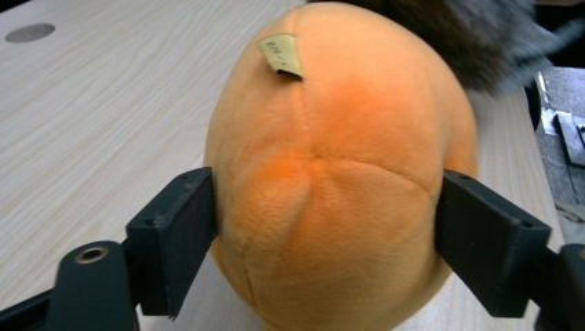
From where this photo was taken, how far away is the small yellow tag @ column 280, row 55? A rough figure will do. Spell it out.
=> seventy-eight millimetres
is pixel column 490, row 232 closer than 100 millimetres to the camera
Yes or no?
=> yes
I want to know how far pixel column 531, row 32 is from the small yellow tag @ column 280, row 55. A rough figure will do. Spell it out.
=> one hundred sixty-seven millimetres
